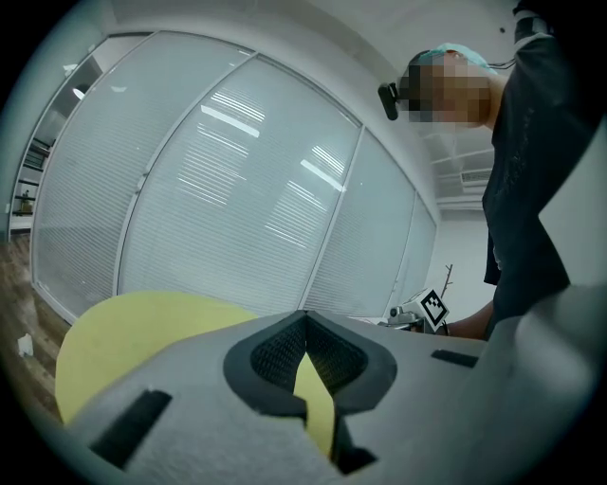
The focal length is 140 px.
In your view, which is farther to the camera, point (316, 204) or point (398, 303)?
point (398, 303)

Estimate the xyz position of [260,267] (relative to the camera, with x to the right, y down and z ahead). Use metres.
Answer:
(-0.242, 0.146, 0.761)

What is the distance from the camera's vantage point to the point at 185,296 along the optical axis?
0.534m

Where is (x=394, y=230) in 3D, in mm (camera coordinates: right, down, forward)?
(884, -103, 1277)

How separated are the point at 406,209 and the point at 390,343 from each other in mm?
1753

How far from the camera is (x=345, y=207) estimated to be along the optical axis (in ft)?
3.232

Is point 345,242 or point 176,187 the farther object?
point 345,242

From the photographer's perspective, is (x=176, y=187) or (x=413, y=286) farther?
(x=413, y=286)

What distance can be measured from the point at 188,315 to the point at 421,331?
0.700 meters

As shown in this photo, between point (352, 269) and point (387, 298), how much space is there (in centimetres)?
69.4

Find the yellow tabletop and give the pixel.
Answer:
[143,332]

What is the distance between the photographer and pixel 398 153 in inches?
50.83

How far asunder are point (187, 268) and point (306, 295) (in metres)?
0.701

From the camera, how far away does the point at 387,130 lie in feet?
3.945

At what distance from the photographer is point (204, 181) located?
0.597 metres

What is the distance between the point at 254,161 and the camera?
69.7 cm

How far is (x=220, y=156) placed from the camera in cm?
61.5

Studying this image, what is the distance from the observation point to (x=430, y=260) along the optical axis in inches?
72.68
